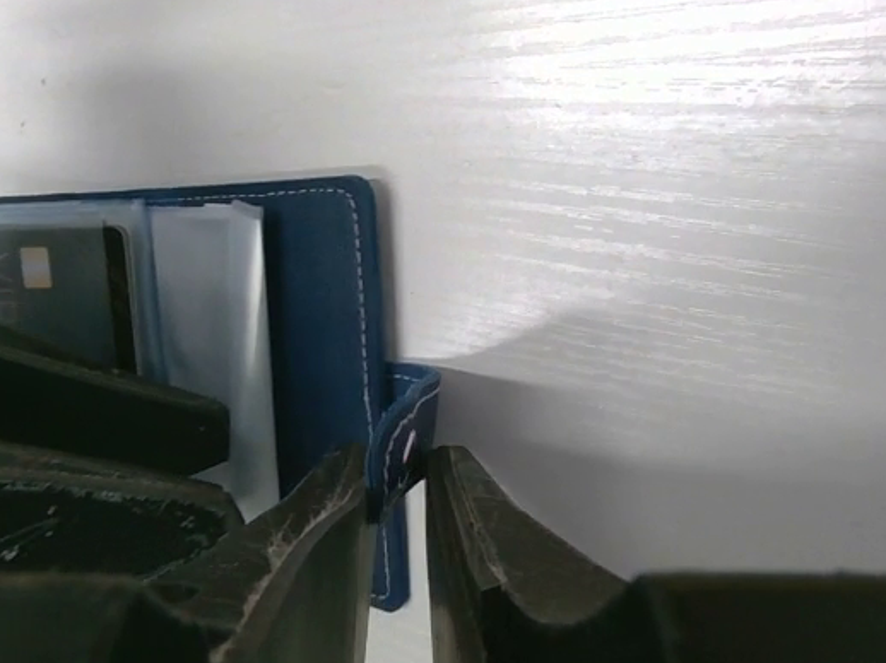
In this view, are the fingertips located to the right of the card holder at column 349, row 398? Answer yes or no.
Answer:
Yes
Are my jaws positioned on the left of the dark grey VIP card at column 41, row 275? Answer yes or no.
Answer:
No
For reaching the card holder at column 349, row 398, does the dark grey VIP card at column 41, row 275 go up or down in the picture?
Answer:
down
